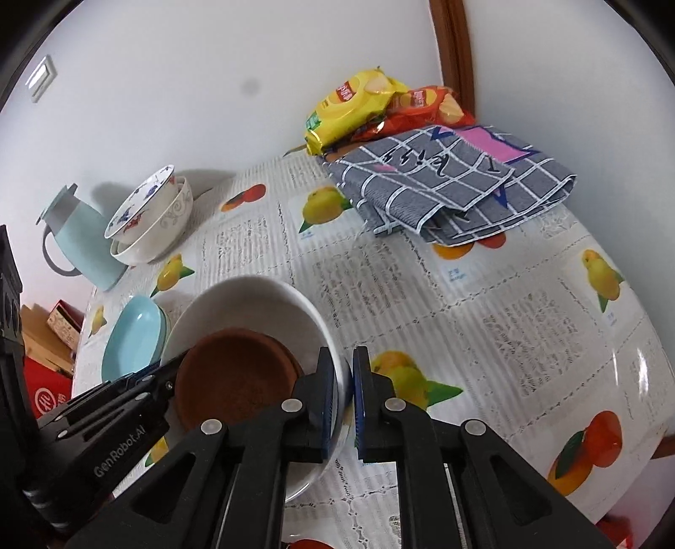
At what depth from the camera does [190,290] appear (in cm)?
29.6

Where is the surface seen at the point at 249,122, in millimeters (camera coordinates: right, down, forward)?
(-179, -317, 403)

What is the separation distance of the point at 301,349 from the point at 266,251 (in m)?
0.200

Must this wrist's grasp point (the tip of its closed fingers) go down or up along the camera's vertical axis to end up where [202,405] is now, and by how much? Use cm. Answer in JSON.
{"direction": "down", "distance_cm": 2.4}

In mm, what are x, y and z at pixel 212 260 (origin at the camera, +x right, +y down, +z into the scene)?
(-175, -36, 317)

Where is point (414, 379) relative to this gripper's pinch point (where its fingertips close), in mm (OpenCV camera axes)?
(53, 33, 54)

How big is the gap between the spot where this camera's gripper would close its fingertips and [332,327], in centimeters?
9.5

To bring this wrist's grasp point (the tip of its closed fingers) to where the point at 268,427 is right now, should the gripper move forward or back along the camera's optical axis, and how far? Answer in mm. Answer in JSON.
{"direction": "back", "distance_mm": 63}

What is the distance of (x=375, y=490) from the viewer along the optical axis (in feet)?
0.464

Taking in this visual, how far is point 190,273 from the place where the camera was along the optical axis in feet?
1.035

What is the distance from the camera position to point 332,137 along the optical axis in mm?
353

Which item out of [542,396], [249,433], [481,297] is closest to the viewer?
[249,433]

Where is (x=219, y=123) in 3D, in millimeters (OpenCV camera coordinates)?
(-236, -313, 380)

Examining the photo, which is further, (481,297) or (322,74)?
(322,74)

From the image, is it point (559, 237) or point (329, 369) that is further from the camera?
point (559, 237)

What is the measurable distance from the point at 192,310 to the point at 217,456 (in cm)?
10.2

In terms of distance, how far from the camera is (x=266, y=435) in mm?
62

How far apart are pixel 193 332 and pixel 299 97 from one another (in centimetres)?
46.7

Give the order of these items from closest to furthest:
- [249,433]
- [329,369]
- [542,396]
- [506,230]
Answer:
[249,433]
[329,369]
[542,396]
[506,230]

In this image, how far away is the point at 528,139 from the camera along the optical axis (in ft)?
1.105

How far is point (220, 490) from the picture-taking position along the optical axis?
0.049 metres

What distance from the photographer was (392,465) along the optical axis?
0.150 metres

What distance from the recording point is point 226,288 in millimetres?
133

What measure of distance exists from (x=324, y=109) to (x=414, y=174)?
0.211 m

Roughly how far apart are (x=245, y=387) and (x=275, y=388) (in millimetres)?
18

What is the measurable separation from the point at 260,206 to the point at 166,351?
28.3 cm

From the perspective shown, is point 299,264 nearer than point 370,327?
No
